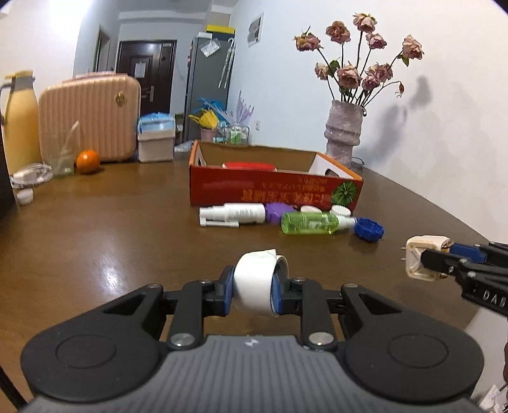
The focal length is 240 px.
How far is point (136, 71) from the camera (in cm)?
361.0
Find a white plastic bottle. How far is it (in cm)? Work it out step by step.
Pixel: (230, 213)
Endpoints: (199, 213), (265, 213)
Size in the image = 265 - 199 = 66 px
Real size ~ 9.6 cm
Depth = focal length * real size / size in the image = 240 * 9.6 / 66 = 34.9 cm
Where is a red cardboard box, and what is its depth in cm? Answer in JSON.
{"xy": [305, 178], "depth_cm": 40.1}
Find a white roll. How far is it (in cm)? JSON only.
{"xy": [254, 270], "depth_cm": 13.2}
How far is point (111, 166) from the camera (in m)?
0.532
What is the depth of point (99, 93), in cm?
45.1
